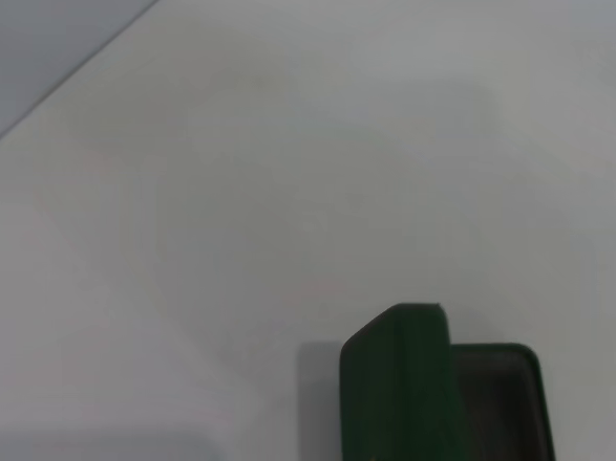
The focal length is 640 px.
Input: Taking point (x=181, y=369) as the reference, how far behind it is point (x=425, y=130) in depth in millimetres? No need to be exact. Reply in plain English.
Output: Along the optical axis, point (x=425, y=130) lies beyond point (x=181, y=369) by 47mm.
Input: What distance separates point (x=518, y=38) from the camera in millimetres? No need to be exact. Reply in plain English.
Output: In camera coordinates, point (x=518, y=38) has a depth of 342mm.
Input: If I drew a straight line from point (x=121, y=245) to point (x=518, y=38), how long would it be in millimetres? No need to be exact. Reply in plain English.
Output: The distance separating point (x=121, y=245) and point (x=518, y=38) is roughly 230mm.
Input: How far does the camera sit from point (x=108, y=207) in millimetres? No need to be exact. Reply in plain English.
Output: The image puts point (x=108, y=207) at a depth of 304mm.
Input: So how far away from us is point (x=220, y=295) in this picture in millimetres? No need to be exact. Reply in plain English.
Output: As far as I can tell, point (x=220, y=295) is 287mm from the camera.
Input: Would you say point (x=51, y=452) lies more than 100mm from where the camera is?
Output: yes
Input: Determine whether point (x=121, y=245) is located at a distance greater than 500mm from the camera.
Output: no
